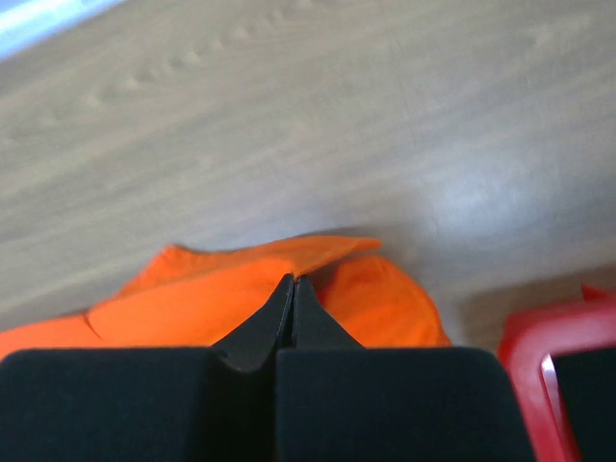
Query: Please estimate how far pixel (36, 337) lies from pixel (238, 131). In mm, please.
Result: 232mm
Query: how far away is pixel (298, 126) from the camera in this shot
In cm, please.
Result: 24.9cm
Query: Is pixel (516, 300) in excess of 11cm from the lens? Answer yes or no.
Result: Yes
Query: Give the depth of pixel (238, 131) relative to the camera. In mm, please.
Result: 259mm
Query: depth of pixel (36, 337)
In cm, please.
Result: 29.8cm
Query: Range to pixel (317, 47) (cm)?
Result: 24.4cm
